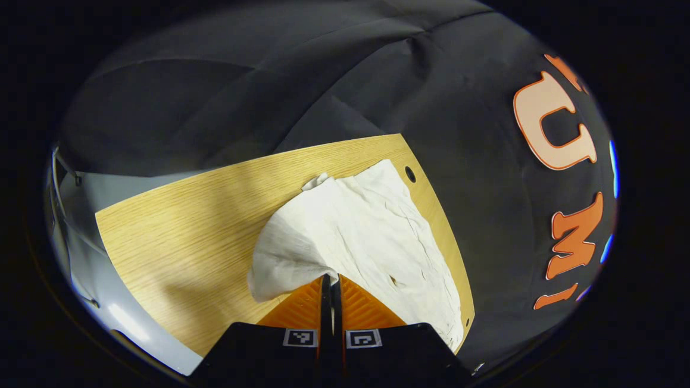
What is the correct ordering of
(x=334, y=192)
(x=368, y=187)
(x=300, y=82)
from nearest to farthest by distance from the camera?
(x=334, y=192) → (x=368, y=187) → (x=300, y=82)

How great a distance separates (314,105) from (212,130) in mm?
363

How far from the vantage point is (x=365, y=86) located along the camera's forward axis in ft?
1.74

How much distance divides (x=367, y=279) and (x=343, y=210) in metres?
0.13

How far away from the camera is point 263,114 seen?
54.9 cm

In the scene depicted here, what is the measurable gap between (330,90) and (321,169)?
1.331ft

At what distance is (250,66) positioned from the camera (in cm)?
33.9

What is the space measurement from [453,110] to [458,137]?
4.21 inches

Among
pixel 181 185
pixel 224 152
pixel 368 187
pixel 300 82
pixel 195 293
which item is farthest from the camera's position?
pixel 224 152

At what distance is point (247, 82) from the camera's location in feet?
1.27

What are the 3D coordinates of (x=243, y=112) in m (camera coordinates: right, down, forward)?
(-0.320, -0.298, 0.495)

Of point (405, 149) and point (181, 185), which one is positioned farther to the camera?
point (405, 149)

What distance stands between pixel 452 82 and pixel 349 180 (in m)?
0.51

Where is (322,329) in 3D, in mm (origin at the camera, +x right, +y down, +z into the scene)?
(-9, 73, 68)

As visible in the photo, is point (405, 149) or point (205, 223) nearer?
point (205, 223)

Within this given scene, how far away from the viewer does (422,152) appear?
0.66 meters

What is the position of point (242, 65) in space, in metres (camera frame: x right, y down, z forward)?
(-0.249, -0.372, 0.323)

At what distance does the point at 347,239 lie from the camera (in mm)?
275

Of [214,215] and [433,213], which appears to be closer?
[214,215]

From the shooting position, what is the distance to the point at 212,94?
0.36m

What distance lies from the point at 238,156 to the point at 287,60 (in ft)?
1.68

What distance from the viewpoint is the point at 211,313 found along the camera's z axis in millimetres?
108

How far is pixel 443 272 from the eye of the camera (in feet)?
1.48
